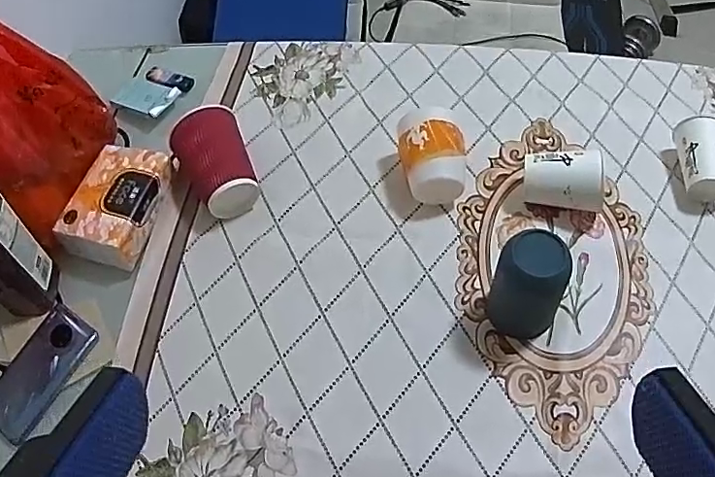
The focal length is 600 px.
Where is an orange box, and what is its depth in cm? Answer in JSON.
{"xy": [113, 205], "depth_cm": 61.9}
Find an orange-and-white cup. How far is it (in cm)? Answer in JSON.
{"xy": [432, 154], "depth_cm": 63.4}
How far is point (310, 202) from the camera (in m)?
0.681
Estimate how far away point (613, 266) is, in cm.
61.5
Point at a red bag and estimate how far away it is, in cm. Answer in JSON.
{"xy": [0, 106], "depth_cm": 56.7}
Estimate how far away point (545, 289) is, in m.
0.503
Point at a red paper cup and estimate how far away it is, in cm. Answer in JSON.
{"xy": [213, 159], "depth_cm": 63.7}
